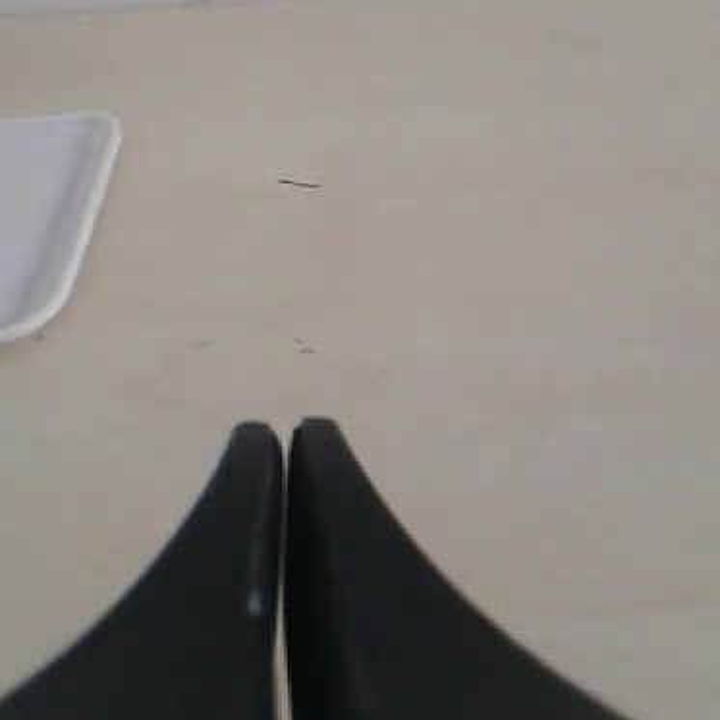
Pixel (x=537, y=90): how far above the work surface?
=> 0.000 m
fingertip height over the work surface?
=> 0.167 m
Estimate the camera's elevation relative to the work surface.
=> 0.264 m
